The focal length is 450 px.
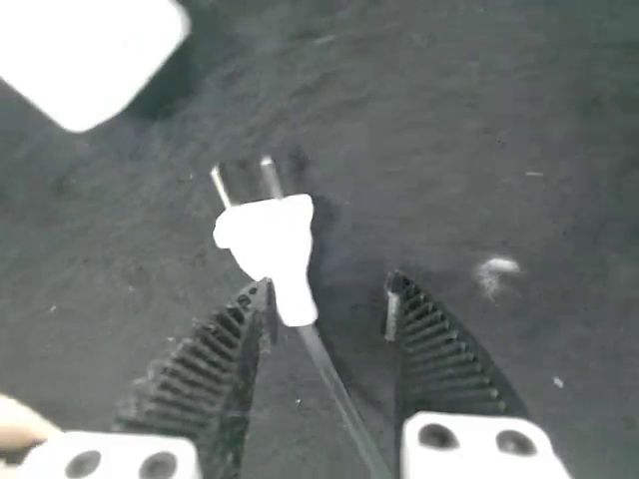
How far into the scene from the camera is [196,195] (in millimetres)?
117

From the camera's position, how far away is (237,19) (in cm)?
9.8

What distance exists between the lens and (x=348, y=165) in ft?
0.368

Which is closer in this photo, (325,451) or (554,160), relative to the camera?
(554,160)

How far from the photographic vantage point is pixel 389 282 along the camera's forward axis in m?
0.124

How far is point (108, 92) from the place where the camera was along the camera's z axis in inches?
4.00

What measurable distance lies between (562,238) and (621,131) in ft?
0.096

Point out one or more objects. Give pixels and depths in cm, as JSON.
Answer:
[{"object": "two-prong plug", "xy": [268, 240], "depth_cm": 11.2}]

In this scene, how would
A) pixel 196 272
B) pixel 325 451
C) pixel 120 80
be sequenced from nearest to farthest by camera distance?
pixel 120 80
pixel 196 272
pixel 325 451

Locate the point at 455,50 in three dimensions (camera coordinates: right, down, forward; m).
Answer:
(0.031, -0.040, 0.100)

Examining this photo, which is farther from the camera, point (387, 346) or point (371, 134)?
point (387, 346)

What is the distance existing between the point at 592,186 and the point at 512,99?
0.104 feet

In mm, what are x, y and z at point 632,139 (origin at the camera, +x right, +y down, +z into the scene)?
(76, -22, 108)

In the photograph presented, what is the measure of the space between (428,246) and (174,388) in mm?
73

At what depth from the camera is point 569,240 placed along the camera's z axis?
120 millimetres

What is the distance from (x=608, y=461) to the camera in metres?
0.160

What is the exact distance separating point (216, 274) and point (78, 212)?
0.040 m

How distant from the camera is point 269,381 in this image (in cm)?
14.7
